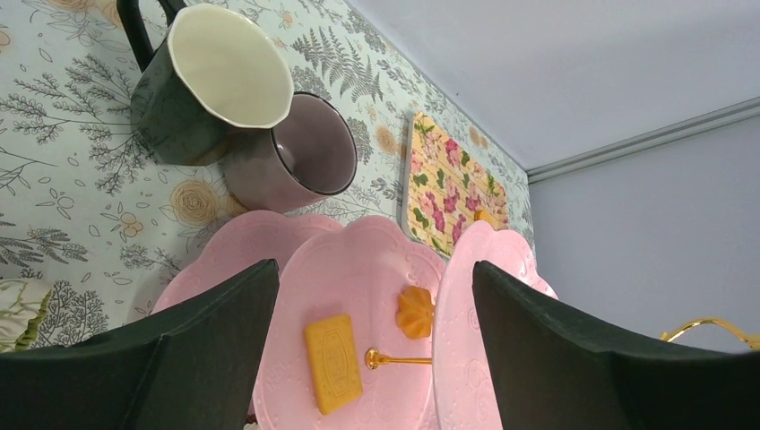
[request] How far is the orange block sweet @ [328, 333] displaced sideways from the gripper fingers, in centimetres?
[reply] 3.2 centimetres to the left
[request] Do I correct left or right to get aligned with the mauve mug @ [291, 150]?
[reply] left
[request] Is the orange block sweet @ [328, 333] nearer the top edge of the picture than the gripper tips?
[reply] no
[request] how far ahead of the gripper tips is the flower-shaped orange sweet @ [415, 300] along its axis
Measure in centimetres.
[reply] 6.5 centimetres
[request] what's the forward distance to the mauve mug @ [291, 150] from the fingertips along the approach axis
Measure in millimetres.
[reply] 214 millimetres
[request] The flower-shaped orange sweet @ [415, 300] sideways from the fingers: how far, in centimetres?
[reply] 2.9 centimetres to the right
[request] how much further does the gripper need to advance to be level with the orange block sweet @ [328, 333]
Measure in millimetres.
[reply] 20 millimetres
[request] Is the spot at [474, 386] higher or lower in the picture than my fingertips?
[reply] lower
